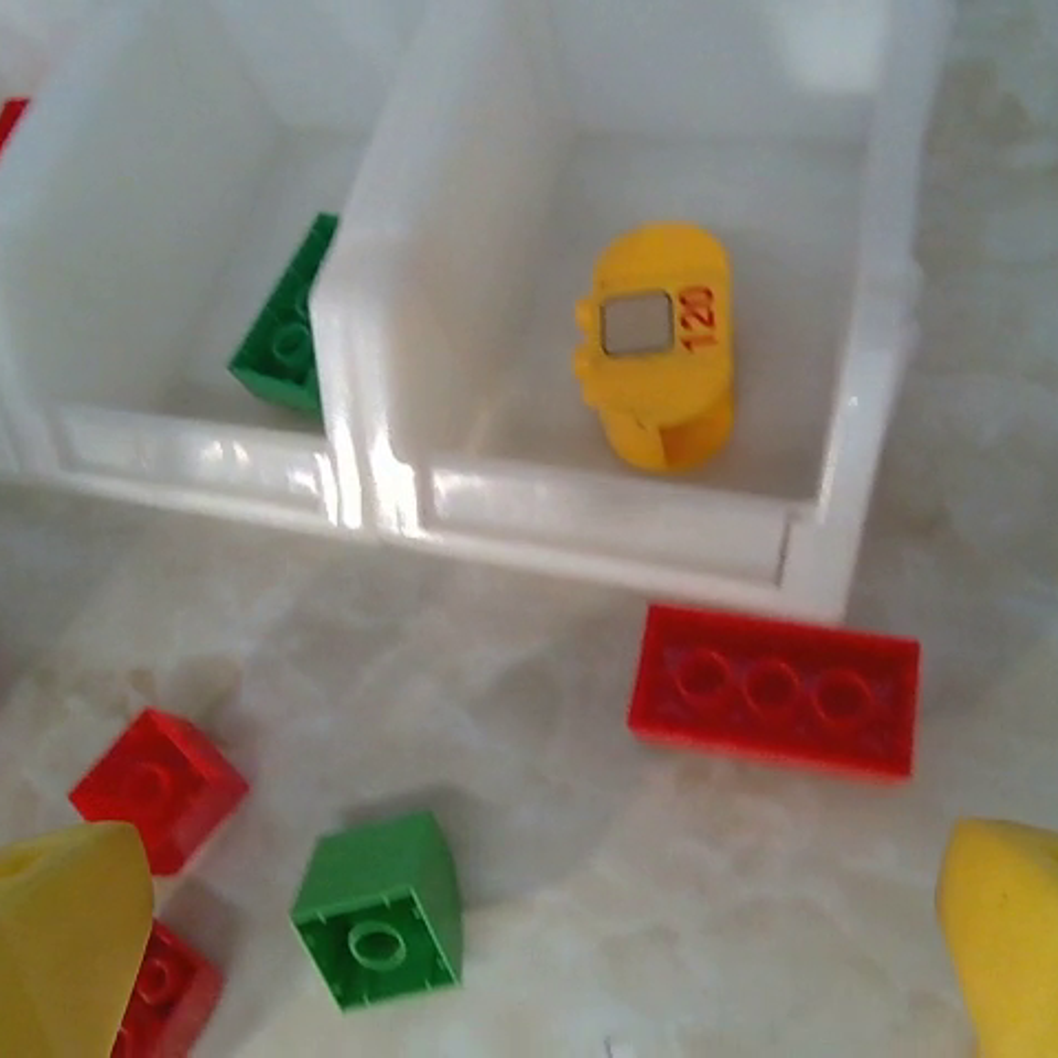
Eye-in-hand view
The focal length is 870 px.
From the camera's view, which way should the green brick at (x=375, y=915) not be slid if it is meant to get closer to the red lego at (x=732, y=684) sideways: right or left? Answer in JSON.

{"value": "left"}

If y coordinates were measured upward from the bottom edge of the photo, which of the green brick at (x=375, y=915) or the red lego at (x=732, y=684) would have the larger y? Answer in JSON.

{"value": "the red lego"}

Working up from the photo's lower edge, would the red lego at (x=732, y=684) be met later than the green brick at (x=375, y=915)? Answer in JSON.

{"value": "yes"}

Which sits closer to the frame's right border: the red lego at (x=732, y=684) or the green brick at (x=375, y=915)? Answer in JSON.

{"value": "the red lego"}

